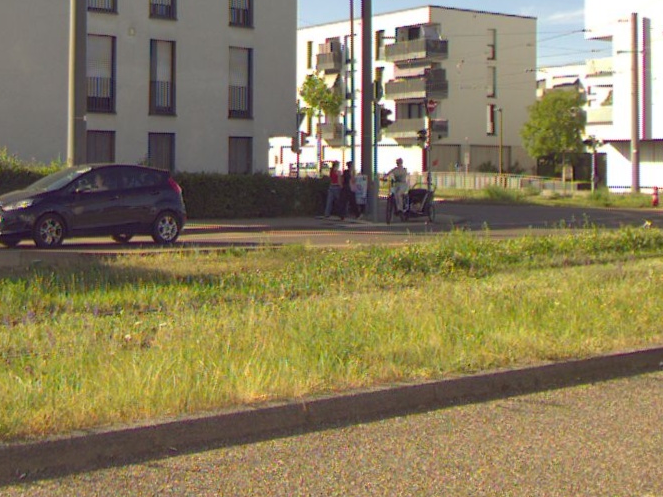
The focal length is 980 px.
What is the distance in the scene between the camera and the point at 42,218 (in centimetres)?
1622

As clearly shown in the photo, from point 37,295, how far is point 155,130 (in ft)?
70.1

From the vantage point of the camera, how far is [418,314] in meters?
9.21

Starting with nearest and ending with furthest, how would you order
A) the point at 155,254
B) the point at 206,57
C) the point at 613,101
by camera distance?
1. the point at 155,254
2. the point at 206,57
3. the point at 613,101

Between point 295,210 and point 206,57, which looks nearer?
point 295,210

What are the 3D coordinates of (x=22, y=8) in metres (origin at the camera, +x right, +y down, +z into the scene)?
(-8.70, -6.52, 26.68)

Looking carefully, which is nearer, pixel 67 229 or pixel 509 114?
pixel 67 229

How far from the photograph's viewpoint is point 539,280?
467 inches

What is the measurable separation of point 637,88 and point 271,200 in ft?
136

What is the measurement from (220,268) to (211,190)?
1547cm

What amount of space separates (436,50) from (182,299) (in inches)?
2781

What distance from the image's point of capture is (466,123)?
267 feet

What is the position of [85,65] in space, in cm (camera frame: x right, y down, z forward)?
(-727, -522, 2856)

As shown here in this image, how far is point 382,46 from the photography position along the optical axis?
261ft

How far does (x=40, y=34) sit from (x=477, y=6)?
193 ft

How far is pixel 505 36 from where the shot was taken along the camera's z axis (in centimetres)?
8350

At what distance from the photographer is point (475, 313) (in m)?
8.53

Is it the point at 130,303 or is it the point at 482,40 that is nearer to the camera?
the point at 130,303

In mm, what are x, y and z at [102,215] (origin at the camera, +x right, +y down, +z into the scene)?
(-4027, -514, 17212)

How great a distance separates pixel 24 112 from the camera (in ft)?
88.5

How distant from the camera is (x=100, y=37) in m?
28.8

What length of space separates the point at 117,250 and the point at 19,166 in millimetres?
9572

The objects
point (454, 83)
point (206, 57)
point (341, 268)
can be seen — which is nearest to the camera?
point (341, 268)
